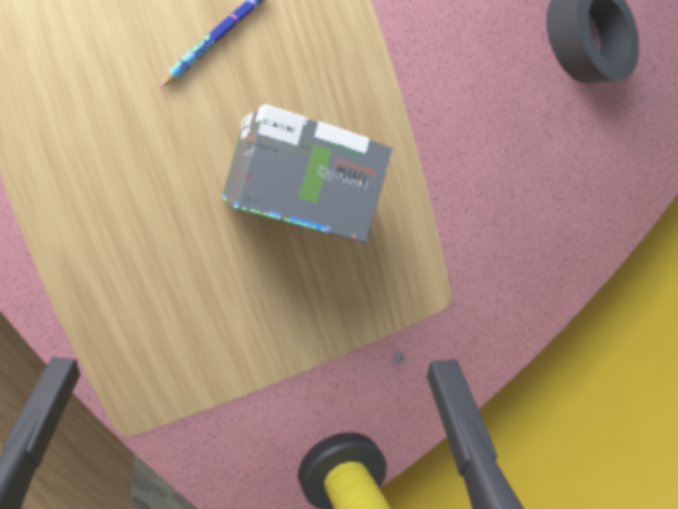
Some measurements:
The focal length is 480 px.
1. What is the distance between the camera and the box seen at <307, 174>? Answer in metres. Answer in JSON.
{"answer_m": 0.291}
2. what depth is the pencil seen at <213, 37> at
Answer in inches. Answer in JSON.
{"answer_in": 13.0}
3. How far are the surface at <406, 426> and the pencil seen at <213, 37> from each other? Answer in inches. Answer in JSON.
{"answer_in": 16.2}
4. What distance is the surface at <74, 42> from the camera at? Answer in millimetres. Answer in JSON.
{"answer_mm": 303}
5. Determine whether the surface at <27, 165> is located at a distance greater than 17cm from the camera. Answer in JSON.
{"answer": true}
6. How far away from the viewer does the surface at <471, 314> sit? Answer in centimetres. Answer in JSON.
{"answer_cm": 47.3}
